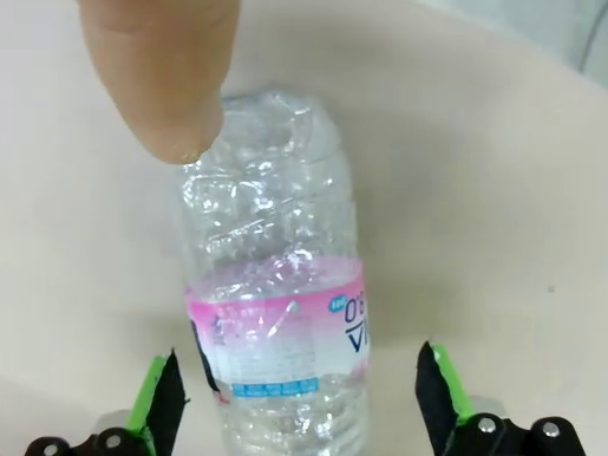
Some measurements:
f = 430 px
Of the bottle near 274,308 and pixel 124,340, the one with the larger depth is pixel 124,340.
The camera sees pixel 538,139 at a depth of 16 cm.
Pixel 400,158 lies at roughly 16 cm from the camera.
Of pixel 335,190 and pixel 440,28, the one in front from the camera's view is pixel 335,190.
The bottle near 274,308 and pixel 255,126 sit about 5 cm from each other.
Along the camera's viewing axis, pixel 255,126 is 12 cm out.
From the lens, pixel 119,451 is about 9 cm away.
